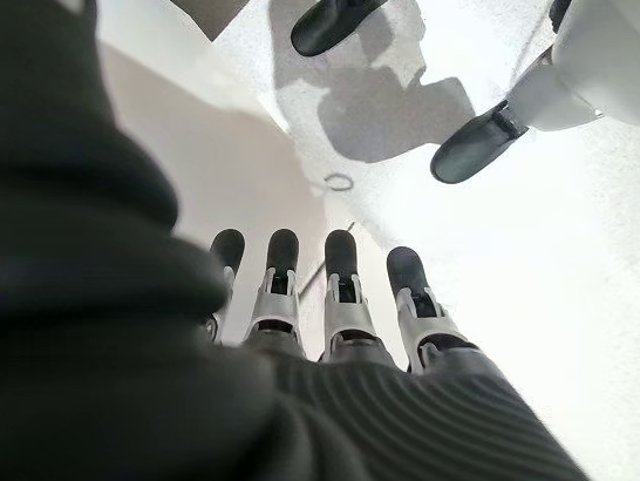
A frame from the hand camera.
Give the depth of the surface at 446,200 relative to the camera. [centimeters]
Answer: 58.8
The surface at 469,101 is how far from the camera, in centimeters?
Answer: 55.9
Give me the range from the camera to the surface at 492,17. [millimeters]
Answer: 533
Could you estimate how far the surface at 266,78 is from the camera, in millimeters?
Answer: 605
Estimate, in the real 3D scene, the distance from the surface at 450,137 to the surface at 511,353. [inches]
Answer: 14.4
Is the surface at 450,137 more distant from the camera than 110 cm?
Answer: No
